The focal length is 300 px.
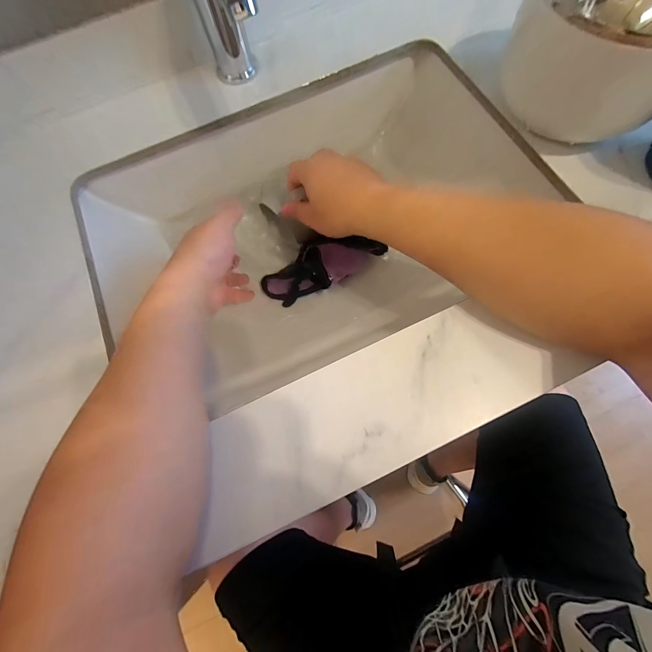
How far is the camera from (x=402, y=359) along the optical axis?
24.2 cm

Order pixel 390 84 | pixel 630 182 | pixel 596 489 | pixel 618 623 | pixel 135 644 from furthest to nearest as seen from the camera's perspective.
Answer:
pixel 596 489 → pixel 390 84 → pixel 630 182 → pixel 618 623 → pixel 135 644

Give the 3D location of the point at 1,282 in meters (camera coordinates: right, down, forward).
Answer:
(-0.298, -0.040, 0.276)

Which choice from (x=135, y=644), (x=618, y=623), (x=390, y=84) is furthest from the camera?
(x=390, y=84)

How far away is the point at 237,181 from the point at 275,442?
1.238 ft

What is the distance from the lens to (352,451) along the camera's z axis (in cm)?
22.6

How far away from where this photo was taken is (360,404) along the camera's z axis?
0.771 ft

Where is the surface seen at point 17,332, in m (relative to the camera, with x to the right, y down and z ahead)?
(-0.271, 0.006, 0.265)

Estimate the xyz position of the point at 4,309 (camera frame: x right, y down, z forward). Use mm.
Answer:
(-286, -15, 268)

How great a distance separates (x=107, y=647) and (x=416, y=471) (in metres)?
0.851

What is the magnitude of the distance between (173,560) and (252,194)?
41.2 cm

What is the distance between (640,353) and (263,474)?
26.4 cm

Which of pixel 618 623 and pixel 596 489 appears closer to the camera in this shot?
pixel 618 623

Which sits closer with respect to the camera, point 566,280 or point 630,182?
point 566,280

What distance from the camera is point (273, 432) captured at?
232mm

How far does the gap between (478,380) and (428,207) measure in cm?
14.0

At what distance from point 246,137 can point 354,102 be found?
158mm

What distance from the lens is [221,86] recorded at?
34.9 cm

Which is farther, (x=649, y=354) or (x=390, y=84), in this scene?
(x=390, y=84)

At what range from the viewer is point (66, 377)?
262mm

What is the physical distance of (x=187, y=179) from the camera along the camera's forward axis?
0.397 meters

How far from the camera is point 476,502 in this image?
490 millimetres

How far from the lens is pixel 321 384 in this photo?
240 millimetres
